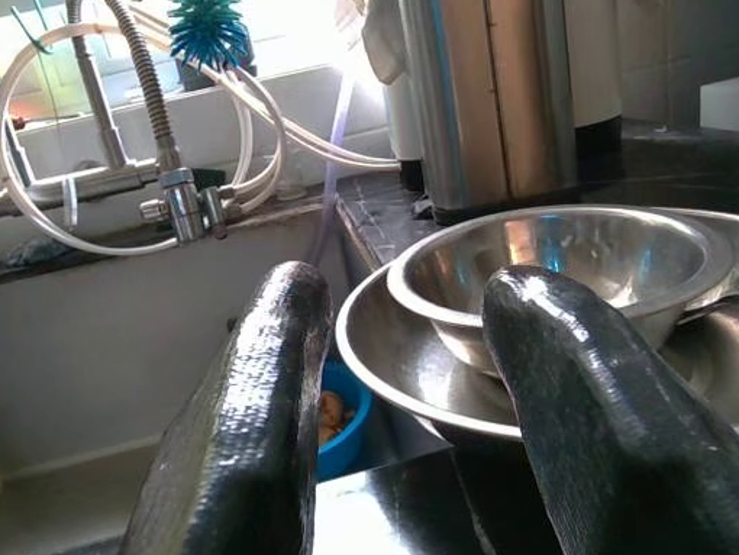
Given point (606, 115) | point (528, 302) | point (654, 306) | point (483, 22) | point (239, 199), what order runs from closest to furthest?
point (528, 302) < point (654, 306) < point (483, 22) < point (239, 199) < point (606, 115)

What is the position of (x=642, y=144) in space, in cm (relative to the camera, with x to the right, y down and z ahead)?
(24.5, -12.0, 51.6)

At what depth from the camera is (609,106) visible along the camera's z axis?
51.8 centimetres

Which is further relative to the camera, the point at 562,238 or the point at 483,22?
the point at 483,22

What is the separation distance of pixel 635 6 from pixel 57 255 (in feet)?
1.997

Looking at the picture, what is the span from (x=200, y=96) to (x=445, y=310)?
0.475m

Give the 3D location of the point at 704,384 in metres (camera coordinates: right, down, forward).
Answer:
(0.113, 0.036, 0.197)

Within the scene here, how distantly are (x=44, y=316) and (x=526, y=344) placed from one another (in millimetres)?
615

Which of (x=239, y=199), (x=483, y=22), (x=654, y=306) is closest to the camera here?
(x=654, y=306)

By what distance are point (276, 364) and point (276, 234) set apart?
53.1cm

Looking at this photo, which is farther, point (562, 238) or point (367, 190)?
point (367, 190)

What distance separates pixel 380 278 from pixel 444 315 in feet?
0.191

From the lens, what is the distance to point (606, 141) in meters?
0.528

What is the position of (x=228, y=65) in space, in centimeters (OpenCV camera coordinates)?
(-11.1, -16.6, 43.7)

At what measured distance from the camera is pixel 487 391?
21.0 centimetres

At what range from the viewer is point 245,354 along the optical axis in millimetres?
70

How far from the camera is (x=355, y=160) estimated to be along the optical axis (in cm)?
56.1

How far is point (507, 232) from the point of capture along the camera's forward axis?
10.64 inches

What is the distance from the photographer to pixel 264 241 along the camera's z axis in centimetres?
59.0

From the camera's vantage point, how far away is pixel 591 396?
6.7 centimetres

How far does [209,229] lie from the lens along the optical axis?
428 mm

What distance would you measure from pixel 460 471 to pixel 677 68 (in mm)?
669
